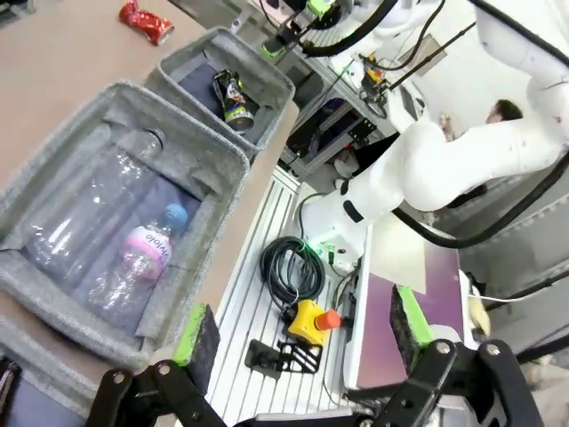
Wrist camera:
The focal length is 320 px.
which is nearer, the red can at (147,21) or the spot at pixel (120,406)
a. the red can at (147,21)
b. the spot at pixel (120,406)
b
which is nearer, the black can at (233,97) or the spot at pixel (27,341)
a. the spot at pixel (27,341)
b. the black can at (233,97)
a
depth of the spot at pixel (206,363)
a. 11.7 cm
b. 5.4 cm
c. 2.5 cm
a
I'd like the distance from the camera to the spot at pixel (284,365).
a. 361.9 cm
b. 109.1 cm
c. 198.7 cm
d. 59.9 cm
d
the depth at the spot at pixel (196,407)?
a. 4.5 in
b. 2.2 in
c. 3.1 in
c
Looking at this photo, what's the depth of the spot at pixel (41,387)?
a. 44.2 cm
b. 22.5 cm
b
